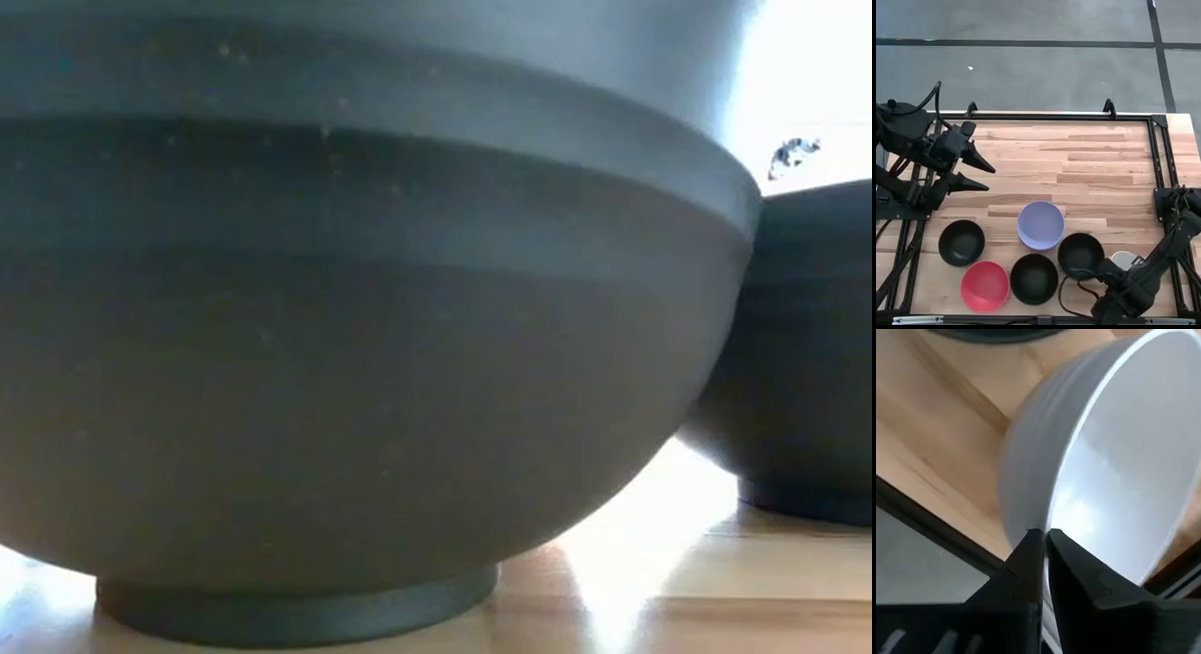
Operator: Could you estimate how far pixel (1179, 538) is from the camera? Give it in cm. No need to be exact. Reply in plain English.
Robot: The range from the camera to pixel (1179, 538) is 29 centimetres.
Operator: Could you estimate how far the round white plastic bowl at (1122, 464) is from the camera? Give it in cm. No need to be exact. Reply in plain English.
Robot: The range from the camera to the round white plastic bowl at (1122, 464) is 19 centimetres.
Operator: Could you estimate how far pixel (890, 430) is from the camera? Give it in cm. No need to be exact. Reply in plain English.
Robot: The range from the camera to pixel (890, 430) is 19 centimetres.
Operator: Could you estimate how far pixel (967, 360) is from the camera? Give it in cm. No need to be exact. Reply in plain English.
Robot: The range from the camera to pixel (967, 360) is 19 centimetres.
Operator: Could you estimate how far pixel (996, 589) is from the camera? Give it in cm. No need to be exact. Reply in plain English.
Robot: The range from the camera to pixel (996, 589) is 6 centimetres.
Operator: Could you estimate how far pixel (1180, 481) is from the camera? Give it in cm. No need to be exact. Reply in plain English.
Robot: The range from the camera to pixel (1180, 481) is 17 centimetres.
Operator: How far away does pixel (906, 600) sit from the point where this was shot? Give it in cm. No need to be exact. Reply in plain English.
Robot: Looking through the camera, pixel (906, 600) is about 128 centimetres away.
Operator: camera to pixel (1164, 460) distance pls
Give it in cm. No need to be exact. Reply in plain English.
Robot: Pixel (1164, 460) has a depth from the camera of 18 centimetres.
